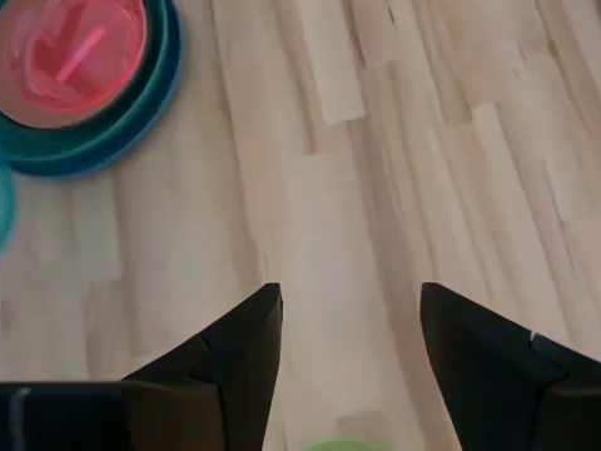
Range to point x=382, y=271? Roughly is fine. Write numbers in words.
Thirty-seven centimetres
Please determine how far apart point x=522, y=55 and point x=173, y=357 are. Roughly is fine. Write numbers in words.
Forty-three centimetres
Please estimate how far point x=165, y=128 lies from point x=313, y=373. Roughly is fine. Write numbers in words.
Twenty-nine centimetres
Is point x=313, y=373 nearer to the camera than point x=165, y=128, or the other way round?
Point x=313, y=373
Is point x=173, y=357 more remote from the camera than point x=234, y=138? (Y/N)
N
What depth would a depth sensor at the camera report for point x=377, y=178? Roughly is fine. Write numbers in words.
Thirty-eight centimetres
Point x=377, y=178 and point x=382, y=271: distance? Roughly is fine. Write numbers in words.
Nine centimetres
Looking at this photo, what's the depth of point x=522, y=55? Roughly is fine. Write numbers in words.
Thirty-eight centimetres
